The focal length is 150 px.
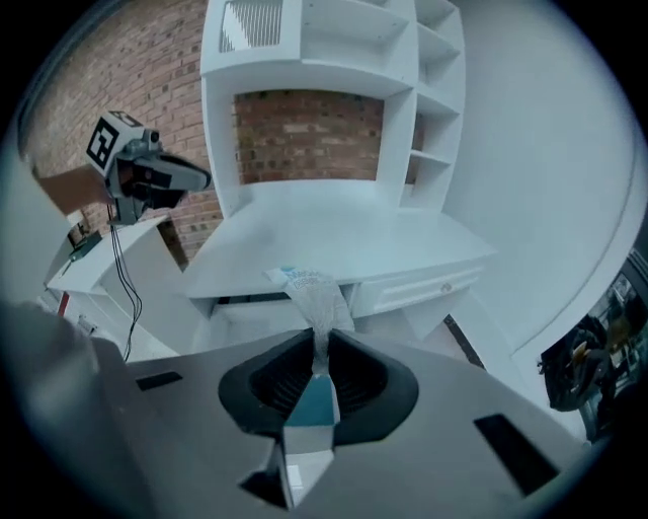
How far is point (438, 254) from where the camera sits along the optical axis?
37.0cm

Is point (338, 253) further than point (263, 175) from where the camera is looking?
No

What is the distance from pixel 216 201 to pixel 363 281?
35.26 inches

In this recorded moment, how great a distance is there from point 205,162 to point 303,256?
0.791 m

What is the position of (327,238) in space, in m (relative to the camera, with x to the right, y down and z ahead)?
(0.010, -0.052, 0.415)

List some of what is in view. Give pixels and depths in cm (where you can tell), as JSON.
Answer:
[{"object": "white desk", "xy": [334, 238], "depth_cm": 41.6}, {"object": "brick wall", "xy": [309, 133], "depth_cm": 62.9}, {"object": "wrapper", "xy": [311, 295]}]

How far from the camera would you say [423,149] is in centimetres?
63.3

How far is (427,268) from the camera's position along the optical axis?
32.9 cm

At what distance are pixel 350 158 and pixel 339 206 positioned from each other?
0.344m

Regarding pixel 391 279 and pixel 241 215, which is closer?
pixel 391 279

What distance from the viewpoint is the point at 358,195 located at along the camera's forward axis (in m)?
0.777

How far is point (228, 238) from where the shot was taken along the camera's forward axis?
16.04 inches

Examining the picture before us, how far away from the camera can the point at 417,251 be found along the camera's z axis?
378 millimetres

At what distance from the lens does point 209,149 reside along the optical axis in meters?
0.363

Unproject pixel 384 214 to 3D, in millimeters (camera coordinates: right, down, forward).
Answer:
(243, -175, 582)

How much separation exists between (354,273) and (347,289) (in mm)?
49

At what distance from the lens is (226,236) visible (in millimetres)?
418

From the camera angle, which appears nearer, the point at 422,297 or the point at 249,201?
the point at 422,297
